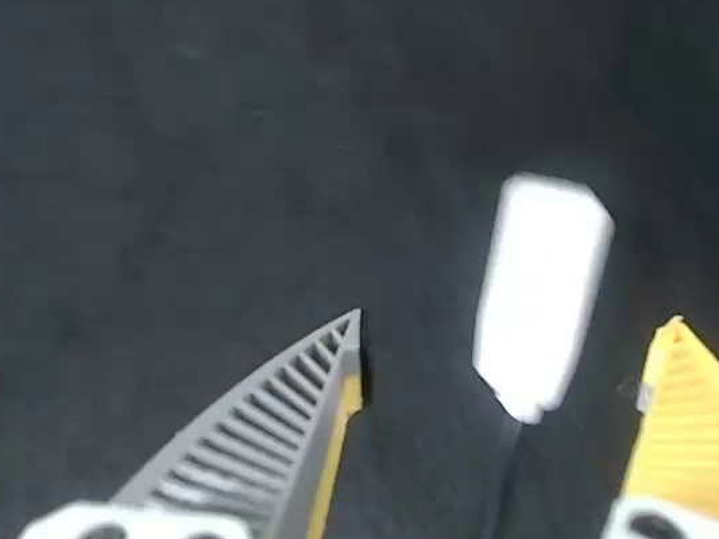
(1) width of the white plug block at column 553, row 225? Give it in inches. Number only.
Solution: 1.2
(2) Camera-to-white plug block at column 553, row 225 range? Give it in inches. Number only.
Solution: 6.6
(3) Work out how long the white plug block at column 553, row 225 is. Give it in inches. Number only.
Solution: 2.6
